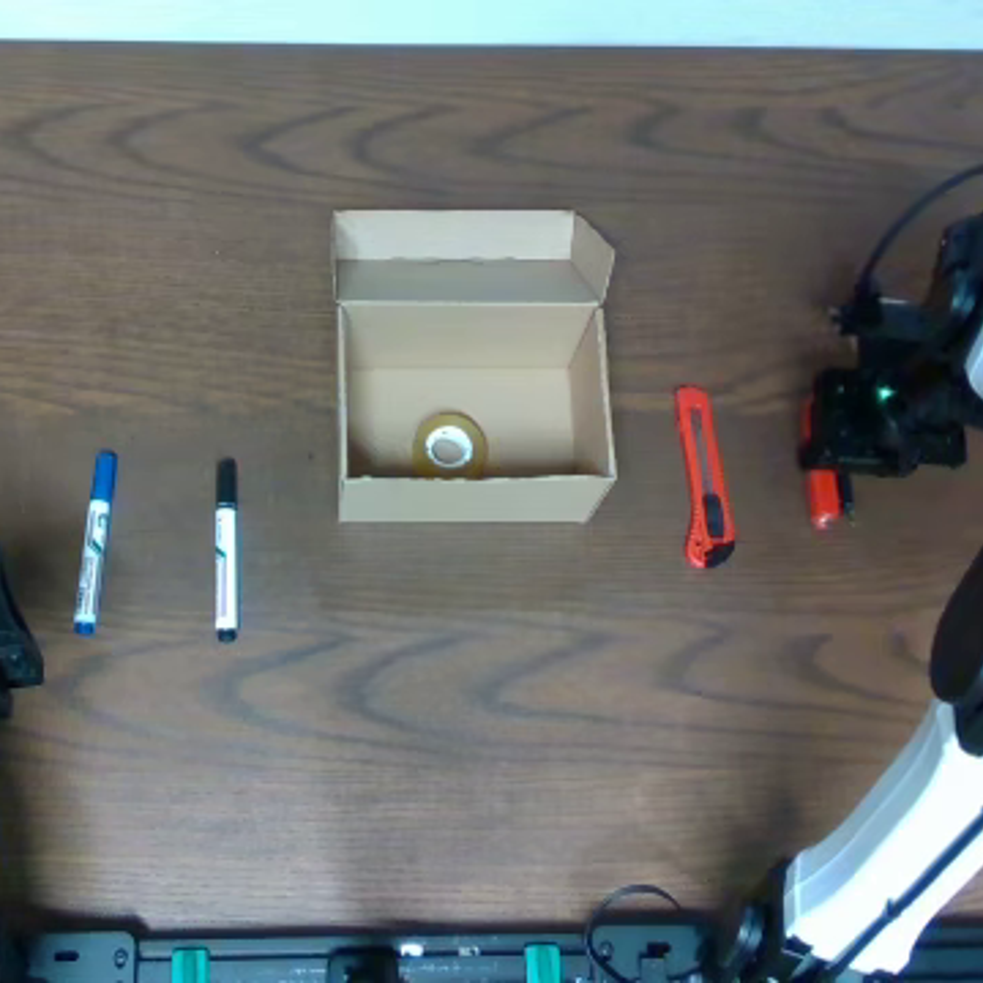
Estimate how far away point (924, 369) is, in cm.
76.8
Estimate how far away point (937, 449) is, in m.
0.853
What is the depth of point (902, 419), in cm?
80.3
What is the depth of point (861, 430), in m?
0.846
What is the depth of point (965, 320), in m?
0.698
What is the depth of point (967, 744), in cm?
54.4
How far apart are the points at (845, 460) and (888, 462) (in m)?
0.029
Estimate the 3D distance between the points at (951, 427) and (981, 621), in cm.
29.4
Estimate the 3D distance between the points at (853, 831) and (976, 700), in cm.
15.4
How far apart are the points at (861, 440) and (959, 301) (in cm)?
16.9
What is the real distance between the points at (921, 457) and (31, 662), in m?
0.603
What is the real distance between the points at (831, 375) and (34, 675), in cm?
56.8
